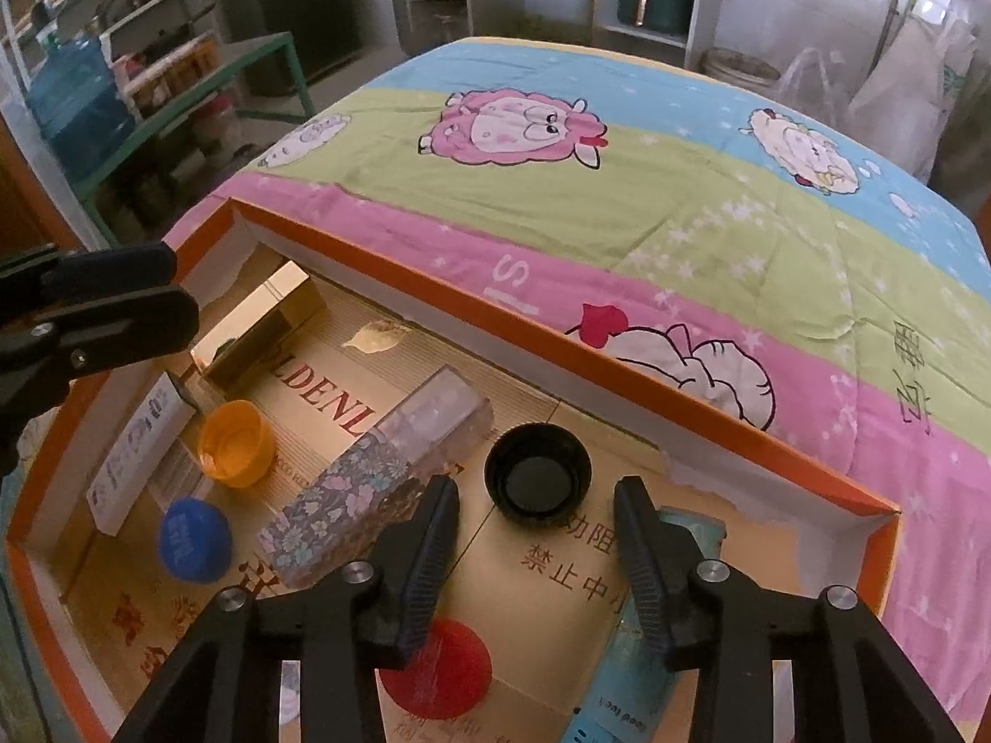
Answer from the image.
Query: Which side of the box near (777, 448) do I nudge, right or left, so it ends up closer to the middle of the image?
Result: right
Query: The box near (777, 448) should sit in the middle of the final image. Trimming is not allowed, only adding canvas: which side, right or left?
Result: right
